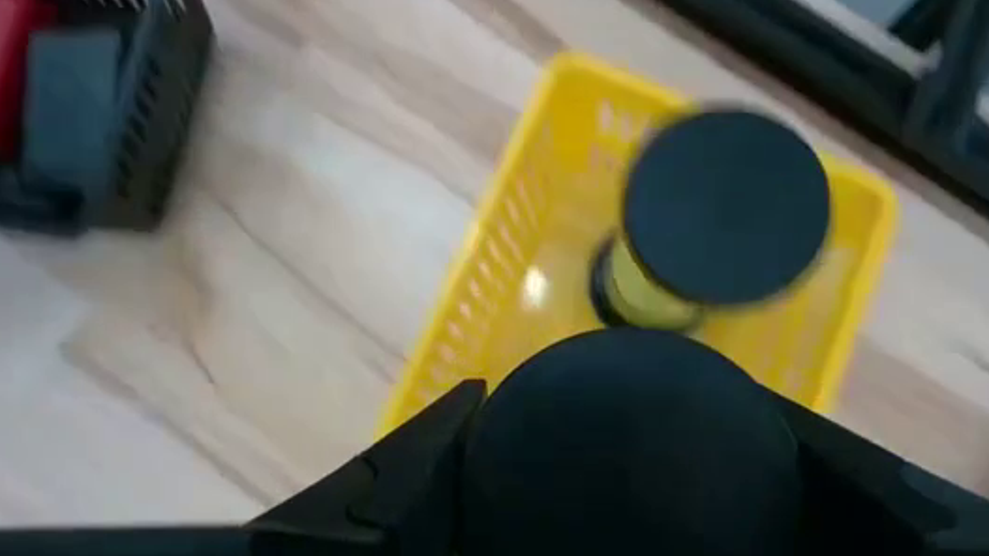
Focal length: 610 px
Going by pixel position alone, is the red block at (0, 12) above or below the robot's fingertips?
Above
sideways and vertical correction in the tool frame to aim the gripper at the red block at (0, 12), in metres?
0.214 metres to the left and 0.077 metres up
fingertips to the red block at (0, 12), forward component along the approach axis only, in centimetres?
Approximately 14.9 centimetres
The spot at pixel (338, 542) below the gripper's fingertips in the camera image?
Yes
